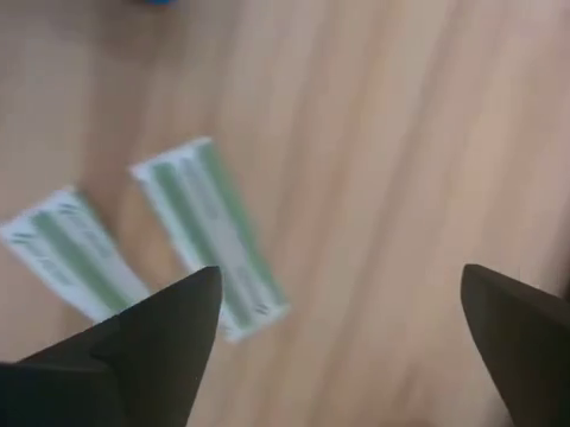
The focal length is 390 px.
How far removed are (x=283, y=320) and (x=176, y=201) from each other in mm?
78

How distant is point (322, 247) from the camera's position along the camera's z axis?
0.623 feet

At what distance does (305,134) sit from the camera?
0.583ft

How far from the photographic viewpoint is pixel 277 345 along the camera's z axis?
0.637 ft

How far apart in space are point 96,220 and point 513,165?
21.0 cm

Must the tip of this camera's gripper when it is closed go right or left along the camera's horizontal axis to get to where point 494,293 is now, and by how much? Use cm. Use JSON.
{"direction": "right", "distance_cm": 3.2}

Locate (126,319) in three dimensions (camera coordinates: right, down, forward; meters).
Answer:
(-0.028, 0.019, 0.071)

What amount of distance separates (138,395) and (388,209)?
0.502 feet

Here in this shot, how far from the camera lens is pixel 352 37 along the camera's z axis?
174 mm

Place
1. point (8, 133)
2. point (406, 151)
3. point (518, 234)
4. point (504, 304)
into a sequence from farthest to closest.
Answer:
point (518, 234)
point (406, 151)
point (8, 133)
point (504, 304)

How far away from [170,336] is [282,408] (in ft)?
0.491

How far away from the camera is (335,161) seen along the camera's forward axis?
0.183m

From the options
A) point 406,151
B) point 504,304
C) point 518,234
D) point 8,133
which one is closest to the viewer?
point 504,304

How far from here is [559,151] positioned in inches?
8.30

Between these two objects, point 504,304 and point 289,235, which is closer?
point 504,304

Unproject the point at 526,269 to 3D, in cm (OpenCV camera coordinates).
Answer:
(14.5, 3.4, 22.0)

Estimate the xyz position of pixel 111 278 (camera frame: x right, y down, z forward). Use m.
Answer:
(-0.074, 0.027, 0.168)

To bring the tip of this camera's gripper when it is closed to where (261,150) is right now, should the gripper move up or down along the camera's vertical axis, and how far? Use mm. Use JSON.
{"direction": "up", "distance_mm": 47}

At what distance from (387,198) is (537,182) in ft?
0.312

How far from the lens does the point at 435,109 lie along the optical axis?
0.620ft

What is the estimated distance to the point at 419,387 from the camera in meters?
0.219

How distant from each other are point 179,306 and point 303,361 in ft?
0.446

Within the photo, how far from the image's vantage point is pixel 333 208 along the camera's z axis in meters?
0.187

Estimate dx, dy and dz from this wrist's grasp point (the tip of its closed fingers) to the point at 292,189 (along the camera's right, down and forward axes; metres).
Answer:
(-0.014, -0.030, 0.073)

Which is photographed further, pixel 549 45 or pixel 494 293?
pixel 549 45

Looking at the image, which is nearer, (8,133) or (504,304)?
(504,304)

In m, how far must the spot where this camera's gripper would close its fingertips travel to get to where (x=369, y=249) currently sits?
0.091
